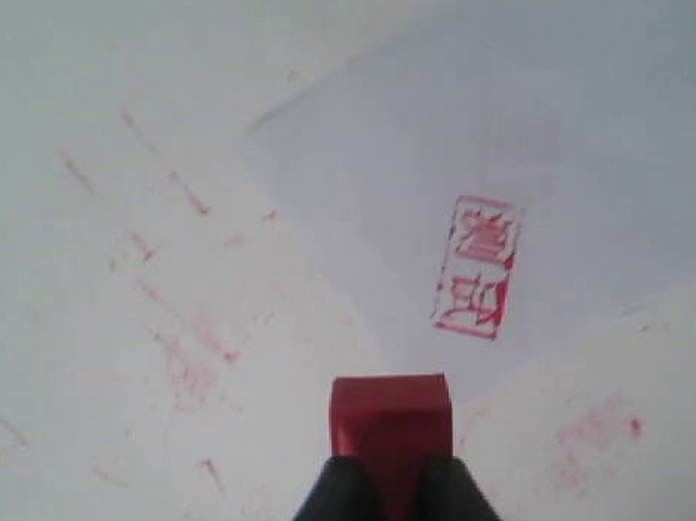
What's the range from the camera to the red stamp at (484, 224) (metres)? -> About 0.209 m from the camera.
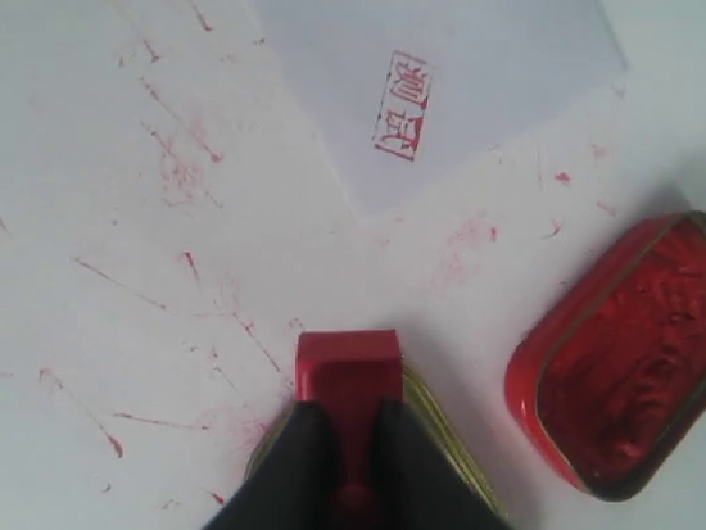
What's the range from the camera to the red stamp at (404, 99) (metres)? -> About 0.258 m from the camera.
